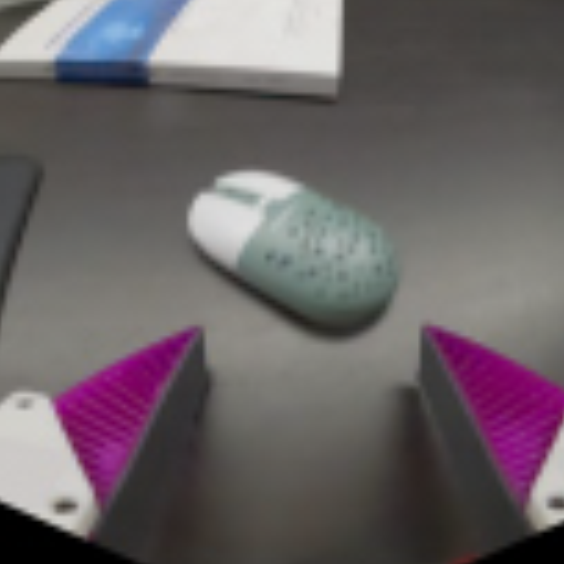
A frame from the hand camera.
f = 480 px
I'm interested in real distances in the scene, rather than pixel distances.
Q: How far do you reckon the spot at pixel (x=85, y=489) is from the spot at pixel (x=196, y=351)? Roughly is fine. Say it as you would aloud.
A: Nine centimetres
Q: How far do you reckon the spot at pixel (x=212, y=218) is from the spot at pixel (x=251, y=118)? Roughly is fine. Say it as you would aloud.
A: Eleven centimetres
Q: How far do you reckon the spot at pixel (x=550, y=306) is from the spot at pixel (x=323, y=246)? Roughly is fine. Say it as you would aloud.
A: Twelve centimetres
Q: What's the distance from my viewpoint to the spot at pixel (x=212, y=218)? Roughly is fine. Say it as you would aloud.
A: Twenty-one centimetres
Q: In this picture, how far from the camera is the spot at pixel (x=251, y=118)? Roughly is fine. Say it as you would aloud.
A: Thirty centimetres
